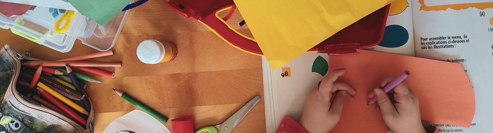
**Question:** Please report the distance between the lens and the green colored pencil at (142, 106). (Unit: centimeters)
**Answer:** about 52.9 cm

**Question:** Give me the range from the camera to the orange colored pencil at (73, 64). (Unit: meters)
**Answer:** about 0.524 m

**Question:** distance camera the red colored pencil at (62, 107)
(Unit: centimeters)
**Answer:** about 51.6 cm

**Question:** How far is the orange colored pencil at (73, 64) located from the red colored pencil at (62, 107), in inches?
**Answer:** about 3.0 in

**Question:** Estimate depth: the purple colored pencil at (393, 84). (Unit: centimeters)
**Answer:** about 48.0 cm

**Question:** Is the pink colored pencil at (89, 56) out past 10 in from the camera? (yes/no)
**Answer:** yes

